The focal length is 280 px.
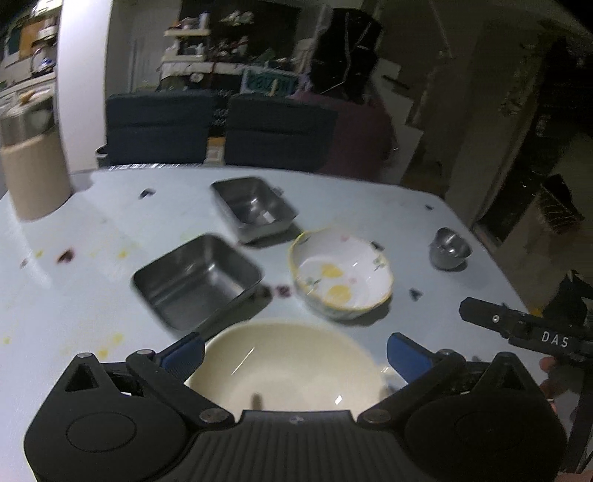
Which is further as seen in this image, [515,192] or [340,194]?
[515,192]

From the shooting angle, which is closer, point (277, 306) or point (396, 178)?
point (277, 306)

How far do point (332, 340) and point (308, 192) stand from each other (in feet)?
1.228

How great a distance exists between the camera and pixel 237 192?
0.464m

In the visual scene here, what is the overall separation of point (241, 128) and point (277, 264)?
2.069 feet

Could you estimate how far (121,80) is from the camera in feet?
4.721

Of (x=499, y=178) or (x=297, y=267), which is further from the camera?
(x=499, y=178)

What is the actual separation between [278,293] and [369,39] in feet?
6.324

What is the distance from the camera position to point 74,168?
5.183 feet

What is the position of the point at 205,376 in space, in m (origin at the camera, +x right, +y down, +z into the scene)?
(-0.077, 0.089, 0.217)

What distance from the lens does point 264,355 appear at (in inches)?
10.39

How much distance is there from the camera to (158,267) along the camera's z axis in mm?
298

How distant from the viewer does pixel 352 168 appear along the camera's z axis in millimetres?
1944

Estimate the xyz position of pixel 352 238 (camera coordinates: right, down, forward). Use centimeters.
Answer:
(8.6, -5.1, 41.4)

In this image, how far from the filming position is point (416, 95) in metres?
1.710

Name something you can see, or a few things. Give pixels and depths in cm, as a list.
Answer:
- cream two-handled bowl (289, 367): 27.8 cm

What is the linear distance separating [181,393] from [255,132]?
913mm

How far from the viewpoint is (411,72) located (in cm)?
157.4
